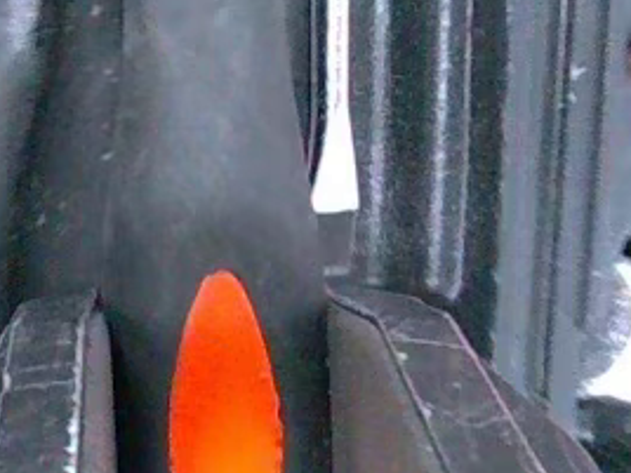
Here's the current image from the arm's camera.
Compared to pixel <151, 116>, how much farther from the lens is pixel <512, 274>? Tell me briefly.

Roughly 2.2 centimetres farther from the camera.

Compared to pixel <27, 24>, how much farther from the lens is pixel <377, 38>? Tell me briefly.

Roughly 2.9 centimetres farther from the camera.

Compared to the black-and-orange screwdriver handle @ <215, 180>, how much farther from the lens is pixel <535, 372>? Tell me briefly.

Roughly 2.4 centimetres farther from the camera.

